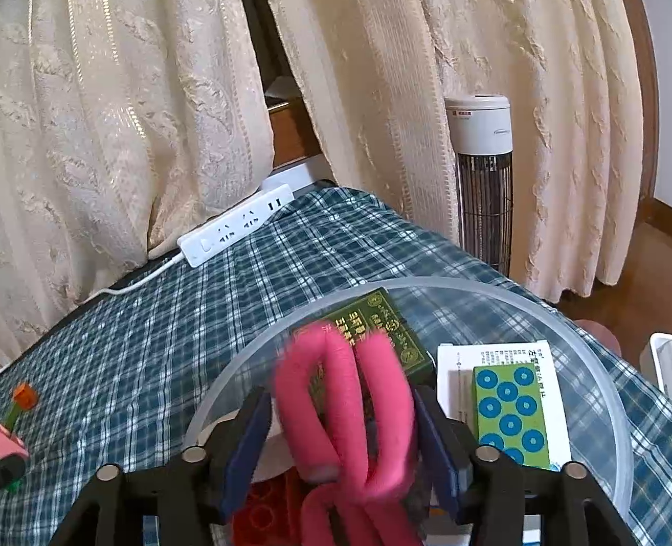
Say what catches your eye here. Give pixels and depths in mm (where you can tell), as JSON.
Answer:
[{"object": "dark green box", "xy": [382, 324]}, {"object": "white box", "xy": [500, 360]}, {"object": "bowl", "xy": [615, 411]}, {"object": "red brick", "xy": [265, 519], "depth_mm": 108}]

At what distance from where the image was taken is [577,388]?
11.5cm

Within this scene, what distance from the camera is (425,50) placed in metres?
0.341

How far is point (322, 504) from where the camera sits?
0.367 feet

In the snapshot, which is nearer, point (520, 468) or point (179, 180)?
point (520, 468)

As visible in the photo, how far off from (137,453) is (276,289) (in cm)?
19.7

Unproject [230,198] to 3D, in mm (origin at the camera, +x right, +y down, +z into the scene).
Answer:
(-145, -105, 413)

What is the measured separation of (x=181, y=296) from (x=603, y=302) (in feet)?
4.669

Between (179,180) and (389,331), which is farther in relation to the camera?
(179,180)

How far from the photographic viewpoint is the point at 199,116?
323 millimetres

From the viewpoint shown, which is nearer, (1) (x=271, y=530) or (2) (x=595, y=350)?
(1) (x=271, y=530)

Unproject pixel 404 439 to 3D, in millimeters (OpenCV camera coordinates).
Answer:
(23, 56, 95)

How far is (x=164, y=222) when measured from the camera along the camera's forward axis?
461 mm

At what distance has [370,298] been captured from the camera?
19.1 cm

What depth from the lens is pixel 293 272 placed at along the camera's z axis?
0.322 metres

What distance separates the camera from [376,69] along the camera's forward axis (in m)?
0.398

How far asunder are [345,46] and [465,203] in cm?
33.6

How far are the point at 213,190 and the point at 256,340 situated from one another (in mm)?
260
